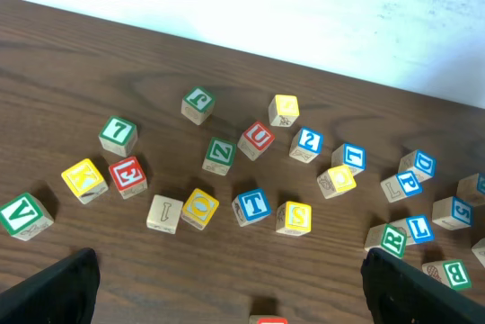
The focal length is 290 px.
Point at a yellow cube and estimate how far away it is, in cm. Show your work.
Location: (199, 208)
Edge pixels: (187, 201), (211, 216)
Apparent span = √((211 − 187)² + (216 − 201)²) = 28 px
True span ≈ 2.9 cm
Depth = focal length × true span / apparent span = 290 × 2.9 / 28 = 30.0 cm
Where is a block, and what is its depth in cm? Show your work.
Location: (25, 219)
Edge pixels: (13, 199), (36, 234)
Apparent span = √((36 − 13)² + (234 − 199)²) = 42 px
True span ≈ 3.8 cm
Depth = focal length × true span / apparent span = 290 × 3.8 / 42 = 26.2 cm
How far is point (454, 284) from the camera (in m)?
0.33
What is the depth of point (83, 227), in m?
0.30
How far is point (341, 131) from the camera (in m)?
0.42
